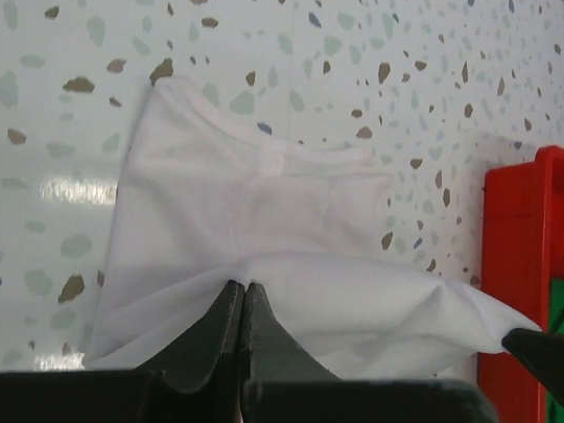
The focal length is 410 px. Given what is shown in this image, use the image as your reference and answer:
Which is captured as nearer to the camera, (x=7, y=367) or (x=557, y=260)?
(x=7, y=367)

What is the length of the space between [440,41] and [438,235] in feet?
0.718

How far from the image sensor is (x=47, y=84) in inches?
10.03

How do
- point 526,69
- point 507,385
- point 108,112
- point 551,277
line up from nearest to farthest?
point 108,112 → point 507,385 → point 551,277 → point 526,69

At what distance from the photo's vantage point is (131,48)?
284 mm

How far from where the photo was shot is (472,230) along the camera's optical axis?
487 millimetres

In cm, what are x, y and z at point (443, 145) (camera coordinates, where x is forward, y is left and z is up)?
(46.3, -18.0, 7.4)

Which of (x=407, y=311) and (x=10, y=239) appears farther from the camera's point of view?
(x=10, y=239)

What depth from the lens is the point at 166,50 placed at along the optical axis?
0.297 meters

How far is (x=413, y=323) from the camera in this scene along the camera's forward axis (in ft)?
0.693

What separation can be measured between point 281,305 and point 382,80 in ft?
1.035

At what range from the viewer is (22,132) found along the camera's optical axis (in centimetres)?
24.6

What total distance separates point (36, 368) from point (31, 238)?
8.1 centimetres

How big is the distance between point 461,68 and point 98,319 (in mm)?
465

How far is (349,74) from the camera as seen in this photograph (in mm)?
392

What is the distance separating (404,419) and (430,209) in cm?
44.4

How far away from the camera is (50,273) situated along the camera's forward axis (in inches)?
9.88

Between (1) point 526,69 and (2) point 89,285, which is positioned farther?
(1) point 526,69

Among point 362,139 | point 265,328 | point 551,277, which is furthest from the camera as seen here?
point 551,277

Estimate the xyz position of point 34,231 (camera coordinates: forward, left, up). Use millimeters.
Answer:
(247, 155, -12)

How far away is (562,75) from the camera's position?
0.616 metres

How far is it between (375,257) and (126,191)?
239mm

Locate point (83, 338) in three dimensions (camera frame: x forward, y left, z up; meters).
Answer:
(0.259, 0.131, -0.084)
